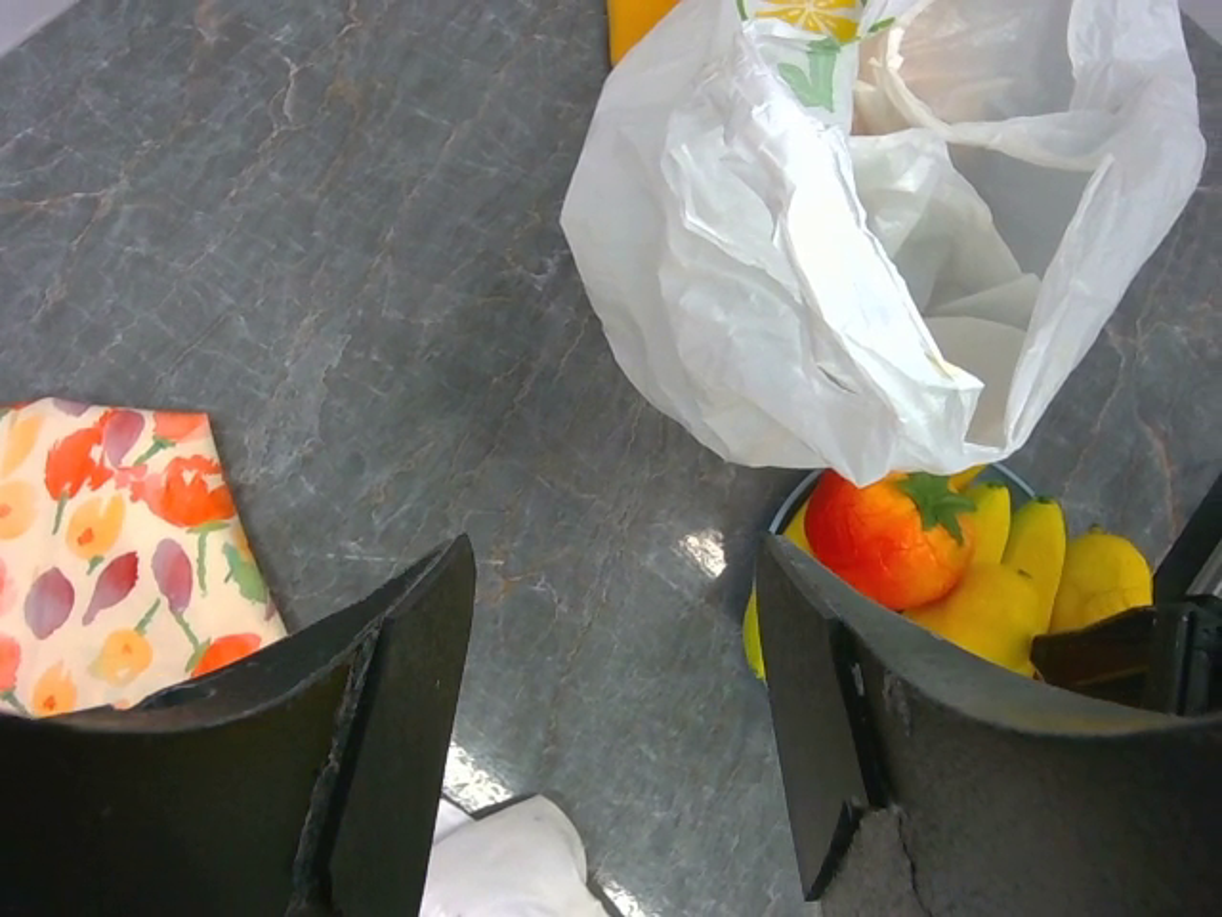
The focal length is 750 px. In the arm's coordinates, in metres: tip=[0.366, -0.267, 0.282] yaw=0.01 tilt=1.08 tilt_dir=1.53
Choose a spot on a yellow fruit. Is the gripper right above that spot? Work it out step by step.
Yellow fruit: at (1104, 581)
Spot straight below the gripper: (567, 593)
Offset right in the picture ≈ 0.270 m
Offset up in the picture ≈ 0.003 m
Picture right, in the arm's axes = (cos(yaw), sin(yaw)) = (cos(0.01), sin(0.01)) = (1.000, 0.010)
Picture up, in the arm's axes = (-sin(yaw), cos(yaw)) = (-0.010, 1.000)
Move = offset right × picture right + offset up × picture up = 0.270 × (1.000, 0.010) + 0.003 × (-0.010, 1.000) = (0.270, 0.006) m
Goal = tip + move = (0.366, -0.267) + (0.270, 0.006) = (0.636, -0.261) m
Distance to move = √(0.270² + 0.006²) = 0.270 m
Lined up (within 0.02 m)? 0.270 ≥ 0.02, so no
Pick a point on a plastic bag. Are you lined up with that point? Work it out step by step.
Plastic bag: at (867, 304)
Spot straight below the gripper: (567, 593)
Offset right in the picture ≈ 0.064 m
Offset up in the picture ≈ 0.062 m
Picture right, in the arm's axes = (cos(yaw), sin(yaw)) = (cos(0.01), sin(0.01)) = (1.000, 0.010)
Picture up, in the arm's axes = (-sin(yaw), cos(yaw)) = (-0.010, 1.000)
Move = offset right × picture right + offset up × picture up = 0.064 × (1.000, 0.010) + 0.062 × (-0.010, 1.000) = (0.063, 0.063) m
Goal = tip + move = (0.366, -0.267) + (0.063, 0.063) = (0.429, -0.204) m
Distance to move = √(0.063² + 0.063²) = 0.089 m
Lined up (within 0.02 m)? 0.089 ≥ 0.02, so no
